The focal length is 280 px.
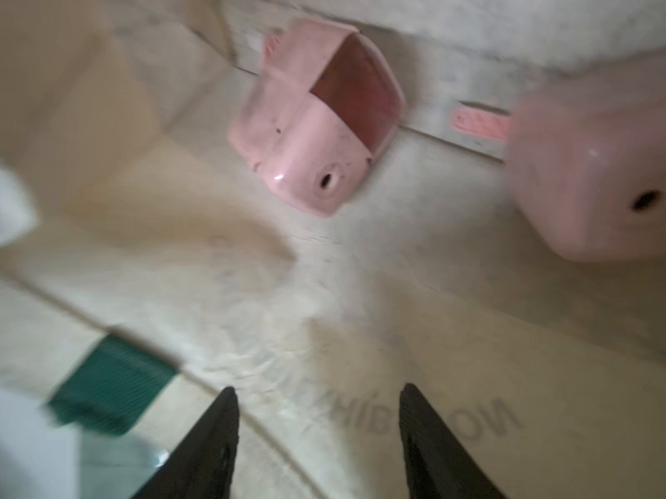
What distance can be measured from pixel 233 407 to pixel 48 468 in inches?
10.69

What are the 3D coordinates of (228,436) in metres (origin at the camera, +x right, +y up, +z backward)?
(-0.032, -0.052, -0.082)

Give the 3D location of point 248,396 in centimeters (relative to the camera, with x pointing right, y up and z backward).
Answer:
(-4.4, -7.0, -14.1)

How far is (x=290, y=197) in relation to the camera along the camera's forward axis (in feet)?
0.40

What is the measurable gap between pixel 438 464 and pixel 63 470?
0.31 metres

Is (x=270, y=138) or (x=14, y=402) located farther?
(x=14, y=402)

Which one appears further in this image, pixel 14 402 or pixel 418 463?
pixel 14 402

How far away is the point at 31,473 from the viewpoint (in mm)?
216

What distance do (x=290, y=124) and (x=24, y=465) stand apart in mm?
350

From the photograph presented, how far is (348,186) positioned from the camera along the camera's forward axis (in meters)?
0.13

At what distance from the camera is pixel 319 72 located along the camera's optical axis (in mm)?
109

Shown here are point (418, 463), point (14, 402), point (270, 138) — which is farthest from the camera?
point (14, 402)

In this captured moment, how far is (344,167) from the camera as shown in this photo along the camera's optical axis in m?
0.12

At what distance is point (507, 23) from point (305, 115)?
0.07 metres

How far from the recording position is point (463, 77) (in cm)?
12.2

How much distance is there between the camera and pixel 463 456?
71mm

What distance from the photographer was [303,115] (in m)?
0.11

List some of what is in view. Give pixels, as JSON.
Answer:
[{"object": "bag", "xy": [297, 281]}]
